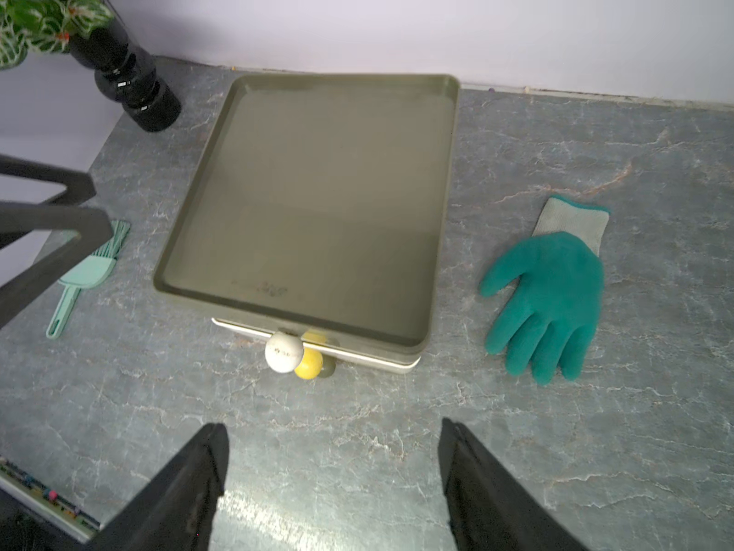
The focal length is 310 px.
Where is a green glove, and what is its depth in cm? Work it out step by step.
Location: (547, 295)
Edge pixels: (519, 374), (567, 200)
Apparent size = √((567 − 519)² + (374 − 200)²) = 180 px
Physical size ≈ 22.0 cm
Distance = focal length × physical size ÷ apparent size = 310 × 22.0 ÷ 180 = 37.9 cm
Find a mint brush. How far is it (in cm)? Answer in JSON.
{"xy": [87, 277], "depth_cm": 50.4}
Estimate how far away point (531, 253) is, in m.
0.370
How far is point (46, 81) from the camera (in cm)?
52.2
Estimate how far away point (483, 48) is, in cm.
44.6
